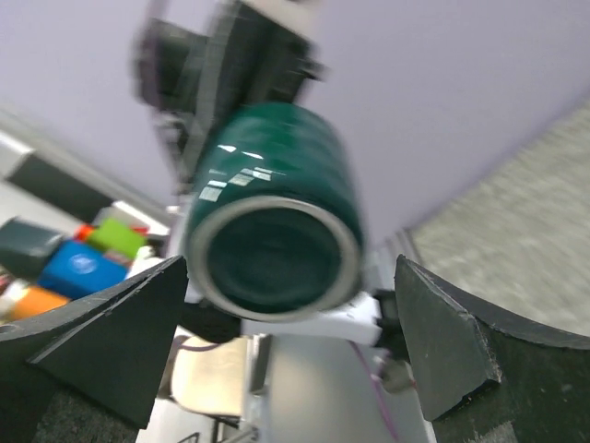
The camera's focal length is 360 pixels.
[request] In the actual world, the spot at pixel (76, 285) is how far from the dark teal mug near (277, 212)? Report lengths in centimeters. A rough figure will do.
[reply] 264
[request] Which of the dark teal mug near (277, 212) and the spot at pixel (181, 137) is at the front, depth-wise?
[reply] dark teal mug near (277, 212)
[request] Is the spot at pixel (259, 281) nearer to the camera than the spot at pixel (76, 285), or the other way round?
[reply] spot at pixel (259, 281)
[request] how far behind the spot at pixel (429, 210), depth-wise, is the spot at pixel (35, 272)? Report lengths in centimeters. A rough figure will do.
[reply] 150
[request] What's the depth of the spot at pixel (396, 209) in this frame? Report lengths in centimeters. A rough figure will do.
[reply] 79
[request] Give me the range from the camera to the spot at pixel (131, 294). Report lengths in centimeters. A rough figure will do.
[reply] 10
